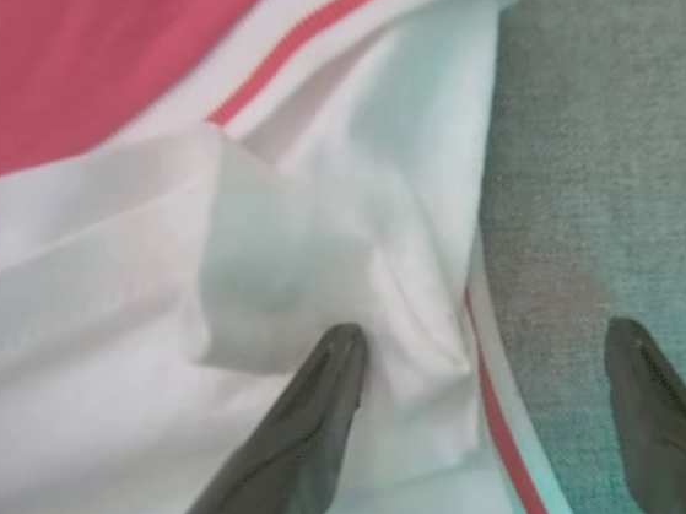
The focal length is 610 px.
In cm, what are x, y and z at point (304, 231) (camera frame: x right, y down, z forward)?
(-0.6, -0.4, 10.6)

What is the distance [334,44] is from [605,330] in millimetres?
69

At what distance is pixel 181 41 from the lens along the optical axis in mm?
119

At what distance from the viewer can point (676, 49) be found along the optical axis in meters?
0.107

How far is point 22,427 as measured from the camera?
0.380 feet

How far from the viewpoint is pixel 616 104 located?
0.356ft

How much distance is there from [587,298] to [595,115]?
3.5 cm

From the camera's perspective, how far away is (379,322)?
0.345 ft

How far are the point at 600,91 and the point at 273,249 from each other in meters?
0.067

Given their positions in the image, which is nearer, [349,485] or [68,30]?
[349,485]

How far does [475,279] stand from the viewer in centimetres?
10.6

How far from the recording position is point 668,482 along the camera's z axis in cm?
6.9

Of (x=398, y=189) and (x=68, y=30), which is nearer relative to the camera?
(x=398, y=189)

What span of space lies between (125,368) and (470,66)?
7.9 centimetres

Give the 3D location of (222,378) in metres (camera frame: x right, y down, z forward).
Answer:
(-0.020, 0.021, 0.109)

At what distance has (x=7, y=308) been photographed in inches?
4.60

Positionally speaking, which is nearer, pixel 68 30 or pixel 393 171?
pixel 393 171

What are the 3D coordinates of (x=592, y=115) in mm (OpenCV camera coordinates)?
(47, -27, 109)

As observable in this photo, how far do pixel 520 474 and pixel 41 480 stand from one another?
0.276 ft

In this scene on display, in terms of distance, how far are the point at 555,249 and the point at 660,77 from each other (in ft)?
0.127

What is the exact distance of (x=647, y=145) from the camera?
10.6 cm
